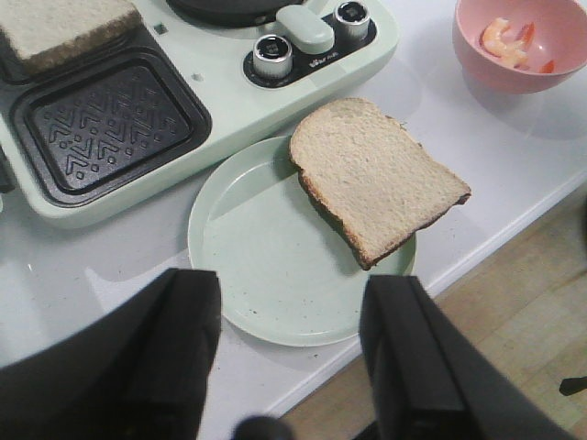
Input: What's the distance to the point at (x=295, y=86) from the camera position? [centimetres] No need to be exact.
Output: 38
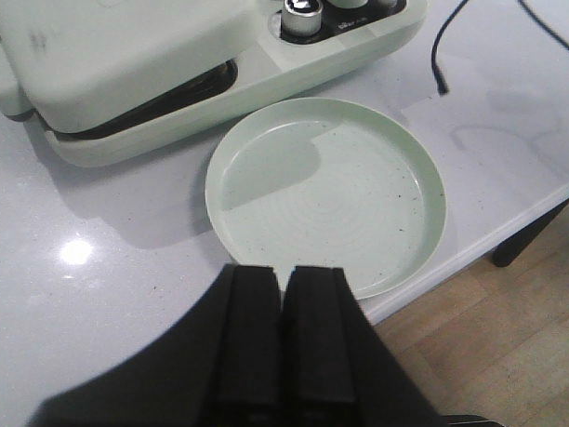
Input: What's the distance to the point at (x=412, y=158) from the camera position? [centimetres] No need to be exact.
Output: 38
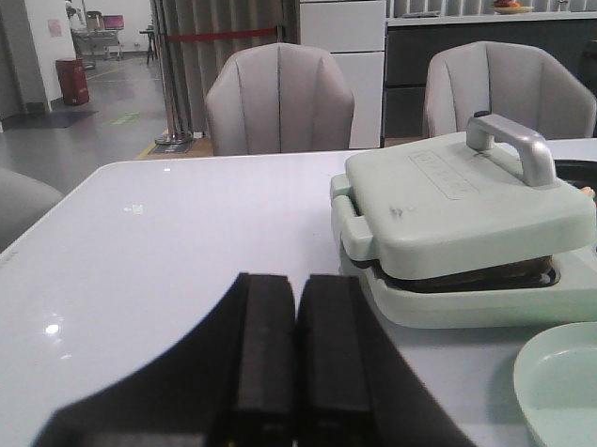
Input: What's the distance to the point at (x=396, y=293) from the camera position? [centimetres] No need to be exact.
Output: 36
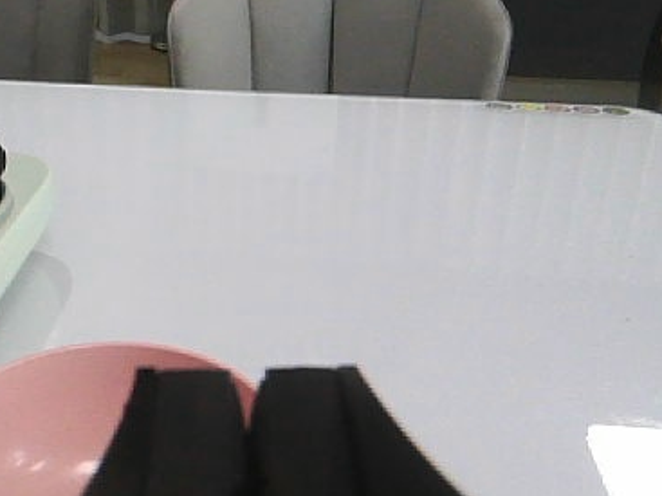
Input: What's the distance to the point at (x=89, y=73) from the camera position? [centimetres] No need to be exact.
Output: 150
